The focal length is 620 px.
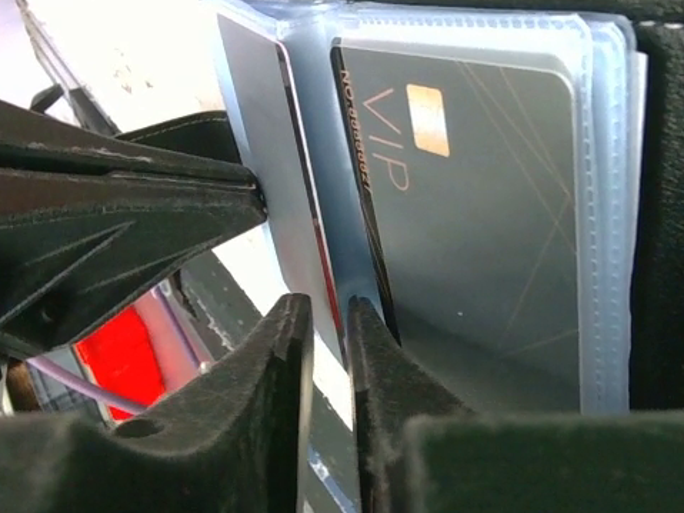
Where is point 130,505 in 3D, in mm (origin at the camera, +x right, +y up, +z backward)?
(-15, -17, -43)

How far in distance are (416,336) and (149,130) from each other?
0.115m

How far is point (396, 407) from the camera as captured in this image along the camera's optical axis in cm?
8.1

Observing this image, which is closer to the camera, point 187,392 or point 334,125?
point 187,392

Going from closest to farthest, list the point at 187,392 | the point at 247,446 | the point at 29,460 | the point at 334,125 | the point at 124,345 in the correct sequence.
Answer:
the point at 29,460
the point at 247,446
the point at 187,392
the point at 334,125
the point at 124,345

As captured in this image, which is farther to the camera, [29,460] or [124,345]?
[124,345]

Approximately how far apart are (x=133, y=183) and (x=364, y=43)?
8.6 cm

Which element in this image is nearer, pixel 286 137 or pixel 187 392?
pixel 187 392

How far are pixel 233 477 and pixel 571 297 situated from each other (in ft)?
0.170

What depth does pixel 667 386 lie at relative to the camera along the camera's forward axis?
0.083 metres

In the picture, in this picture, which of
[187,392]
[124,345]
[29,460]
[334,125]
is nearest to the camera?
[29,460]

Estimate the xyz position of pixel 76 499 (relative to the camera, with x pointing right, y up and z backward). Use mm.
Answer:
(-15, -14, -35)

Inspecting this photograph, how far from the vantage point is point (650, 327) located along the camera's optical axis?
8.1 cm

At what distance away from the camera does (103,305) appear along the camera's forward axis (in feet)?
0.629

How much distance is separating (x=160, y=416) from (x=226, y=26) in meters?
0.104

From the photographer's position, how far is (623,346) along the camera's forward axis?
0.084 m

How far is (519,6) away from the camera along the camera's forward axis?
0.085 meters

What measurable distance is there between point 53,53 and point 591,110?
0.558 meters

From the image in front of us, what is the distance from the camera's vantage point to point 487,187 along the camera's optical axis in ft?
0.299

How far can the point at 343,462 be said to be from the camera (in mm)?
266

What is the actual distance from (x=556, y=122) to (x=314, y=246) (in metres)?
0.087

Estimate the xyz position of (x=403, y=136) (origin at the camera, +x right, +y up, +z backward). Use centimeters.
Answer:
(1.1, 2.0, -10.5)

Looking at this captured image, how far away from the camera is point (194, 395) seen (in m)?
0.087
